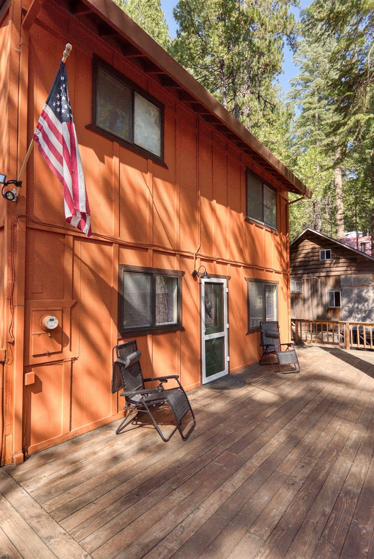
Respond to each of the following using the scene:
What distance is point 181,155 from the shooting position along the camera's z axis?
17.3ft

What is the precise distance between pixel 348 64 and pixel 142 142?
7.95m

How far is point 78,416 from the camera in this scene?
3.51 m

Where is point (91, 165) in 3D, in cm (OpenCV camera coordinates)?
(-121, -144, 379)

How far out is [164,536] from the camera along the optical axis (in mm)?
2020

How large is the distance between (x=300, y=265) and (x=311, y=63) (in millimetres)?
17152

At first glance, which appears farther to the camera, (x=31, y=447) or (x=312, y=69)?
(x=312, y=69)

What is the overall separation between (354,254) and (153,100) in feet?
37.7

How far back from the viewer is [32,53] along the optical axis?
3.25 m

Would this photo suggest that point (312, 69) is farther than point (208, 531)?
Yes

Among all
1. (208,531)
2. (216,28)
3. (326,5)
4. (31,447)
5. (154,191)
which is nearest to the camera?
(208,531)

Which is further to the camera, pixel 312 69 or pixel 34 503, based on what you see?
pixel 312 69

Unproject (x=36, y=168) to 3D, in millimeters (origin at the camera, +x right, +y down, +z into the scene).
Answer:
(-1633, -1208, 3258)

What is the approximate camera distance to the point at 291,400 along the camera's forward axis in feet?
15.4

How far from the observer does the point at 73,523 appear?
215cm

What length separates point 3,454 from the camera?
2914mm

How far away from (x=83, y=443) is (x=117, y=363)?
93cm

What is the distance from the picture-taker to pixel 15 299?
298cm

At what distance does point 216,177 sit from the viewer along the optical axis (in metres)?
6.22

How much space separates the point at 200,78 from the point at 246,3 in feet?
9.83

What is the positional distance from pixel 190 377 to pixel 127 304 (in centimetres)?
197

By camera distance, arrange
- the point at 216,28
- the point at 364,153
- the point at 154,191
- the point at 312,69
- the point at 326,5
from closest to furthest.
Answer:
the point at 154,191 < the point at 326,5 < the point at 216,28 < the point at 364,153 < the point at 312,69

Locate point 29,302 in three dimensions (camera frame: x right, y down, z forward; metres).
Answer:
(-1.65, 0.24, 3.13)
